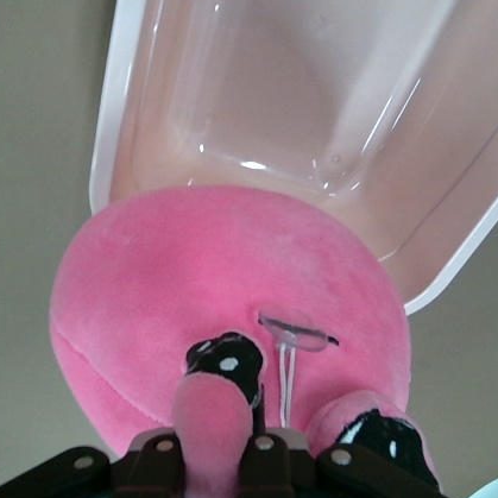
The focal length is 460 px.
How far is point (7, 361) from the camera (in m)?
0.557
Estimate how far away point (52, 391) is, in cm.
59.0
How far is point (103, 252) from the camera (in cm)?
21.4
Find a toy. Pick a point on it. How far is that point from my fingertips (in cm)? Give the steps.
Where the fingertips would meet: at (225, 407), depth ≈ 16.4 cm
Toy: at (203, 302), depth ≈ 19.9 cm
Ahead = object depth − fingertip depth = 19.9 − 16.4 = 3.5 cm
Right of the fingertips ≈ -1.2 cm
Down from the fingertips ≈ -3.3 cm
Total distance = √(ahead² + right² + down²) = √(3.5² + (-1.2)² + (-3.3)²) = 5.0 cm
